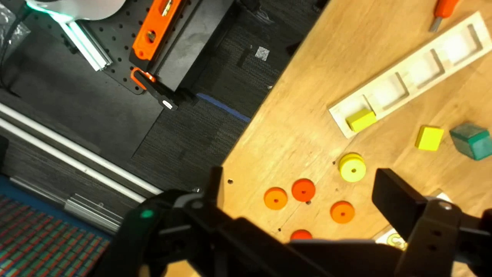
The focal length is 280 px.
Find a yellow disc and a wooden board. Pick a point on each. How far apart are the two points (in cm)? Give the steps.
Yellow disc: at (352, 166), depth: about 41.6 cm
Wooden board: at (463, 43), depth: about 37.5 cm
Offset across the image: about 21.2 cm
Depth offset = 41.6 - 37.5 = 4.1 cm
Total distance = sqrt(offset across the image^2 + depth offset^2) = sqrt(21.2^2 + 4.1^2) = 21.6 cm
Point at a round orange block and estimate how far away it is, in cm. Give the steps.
Position in the image: (275, 194)
Edges: (263, 198), (287, 198)
Size in the image = 287 - 263 = 24 px
Actual size: about 3.8 cm
Distance from the camera = focal length * actual size / size in the image = 280 * 3.8 / 24 = 44.3 cm
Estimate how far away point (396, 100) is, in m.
0.398
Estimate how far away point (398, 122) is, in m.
0.413
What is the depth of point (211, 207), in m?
0.114
